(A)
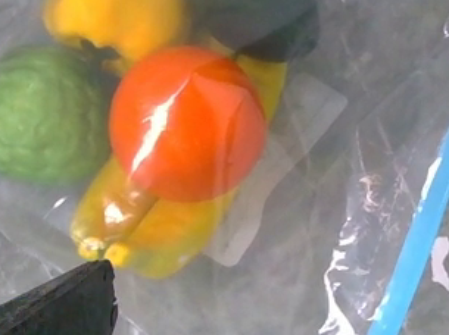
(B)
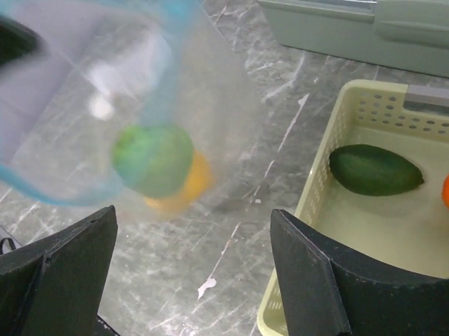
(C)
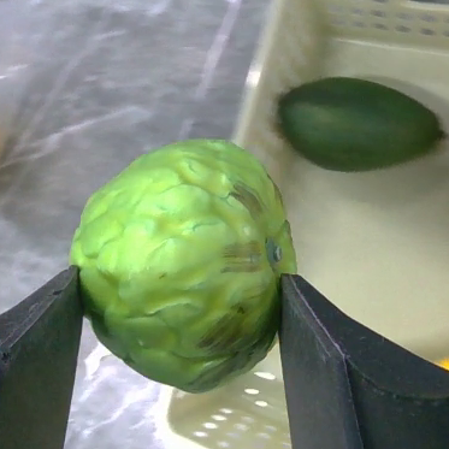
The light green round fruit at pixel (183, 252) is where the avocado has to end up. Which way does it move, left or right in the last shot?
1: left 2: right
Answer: 1
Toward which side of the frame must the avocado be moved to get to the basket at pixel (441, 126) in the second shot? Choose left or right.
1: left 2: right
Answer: 2
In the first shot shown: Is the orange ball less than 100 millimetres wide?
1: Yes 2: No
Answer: 1
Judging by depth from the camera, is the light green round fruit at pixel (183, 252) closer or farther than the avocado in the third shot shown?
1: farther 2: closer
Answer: 2
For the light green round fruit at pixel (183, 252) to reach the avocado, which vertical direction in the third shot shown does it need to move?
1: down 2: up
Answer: 2
